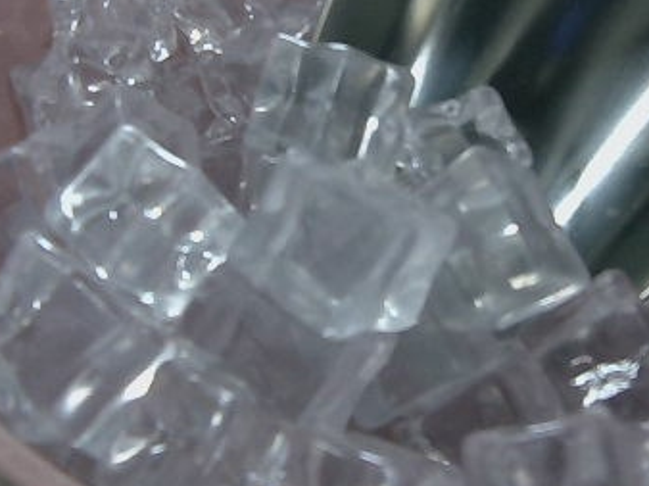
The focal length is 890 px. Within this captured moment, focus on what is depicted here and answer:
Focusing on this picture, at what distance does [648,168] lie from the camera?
0.170m

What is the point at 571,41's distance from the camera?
172 millimetres

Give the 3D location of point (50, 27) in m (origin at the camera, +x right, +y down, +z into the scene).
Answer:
(-0.061, -0.048, 0.201)

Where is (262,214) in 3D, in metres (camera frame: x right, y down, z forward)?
(-0.011, -0.005, 0.155)

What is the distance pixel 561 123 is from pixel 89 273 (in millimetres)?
96

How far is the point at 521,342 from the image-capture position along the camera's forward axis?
138 millimetres

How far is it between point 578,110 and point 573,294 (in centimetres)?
4.9

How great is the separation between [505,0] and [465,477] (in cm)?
10.1

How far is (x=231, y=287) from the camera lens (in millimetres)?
148

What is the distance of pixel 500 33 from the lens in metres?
0.177

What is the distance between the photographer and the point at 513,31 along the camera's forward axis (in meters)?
0.176

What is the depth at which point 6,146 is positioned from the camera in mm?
185

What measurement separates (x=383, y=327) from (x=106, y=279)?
44mm

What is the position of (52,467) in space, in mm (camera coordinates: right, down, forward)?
(-33, 27, 114)

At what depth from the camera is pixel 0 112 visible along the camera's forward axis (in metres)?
0.188

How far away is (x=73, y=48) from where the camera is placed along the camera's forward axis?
0.195 meters
